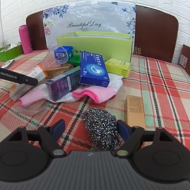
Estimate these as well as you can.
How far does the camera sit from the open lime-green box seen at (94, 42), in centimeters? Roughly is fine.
34 centimeters.
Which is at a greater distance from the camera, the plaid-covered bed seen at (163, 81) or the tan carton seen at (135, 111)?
The plaid-covered bed.
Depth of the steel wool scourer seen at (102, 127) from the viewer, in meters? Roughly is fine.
0.13 meters.
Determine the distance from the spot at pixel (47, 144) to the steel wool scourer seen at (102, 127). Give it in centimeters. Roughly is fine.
8 centimeters.
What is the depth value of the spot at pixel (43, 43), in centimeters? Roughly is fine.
56 centimeters.
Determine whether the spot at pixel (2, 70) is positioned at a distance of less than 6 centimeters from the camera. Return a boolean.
False
